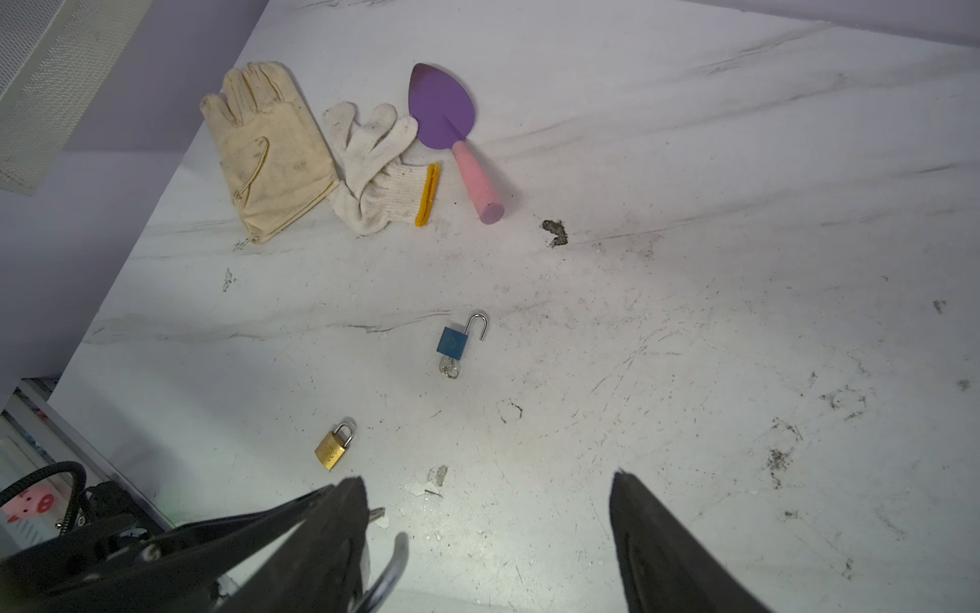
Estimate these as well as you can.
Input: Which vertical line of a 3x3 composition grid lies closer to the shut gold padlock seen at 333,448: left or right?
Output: left
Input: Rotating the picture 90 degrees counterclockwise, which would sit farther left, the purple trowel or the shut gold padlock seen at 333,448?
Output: the purple trowel
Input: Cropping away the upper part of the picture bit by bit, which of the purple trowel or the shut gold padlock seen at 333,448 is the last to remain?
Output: the shut gold padlock
